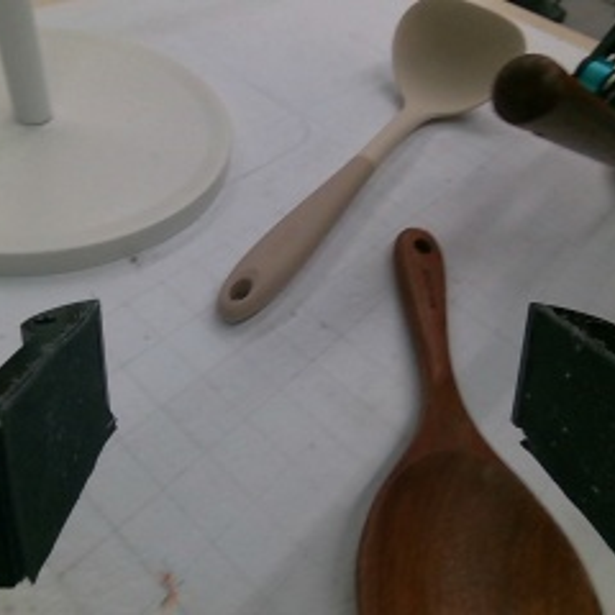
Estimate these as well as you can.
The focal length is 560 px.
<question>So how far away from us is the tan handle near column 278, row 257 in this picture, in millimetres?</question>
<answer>Around 243 millimetres</answer>
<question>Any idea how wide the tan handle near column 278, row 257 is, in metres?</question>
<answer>Around 0.020 metres</answer>
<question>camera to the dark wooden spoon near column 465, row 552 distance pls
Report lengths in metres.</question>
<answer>Around 0.177 metres</answer>
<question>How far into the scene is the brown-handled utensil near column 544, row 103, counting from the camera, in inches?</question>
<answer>Around 6.8 inches</answer>
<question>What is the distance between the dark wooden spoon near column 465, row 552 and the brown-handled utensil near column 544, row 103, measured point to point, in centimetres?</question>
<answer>Around 14.4 centimetres</answer>
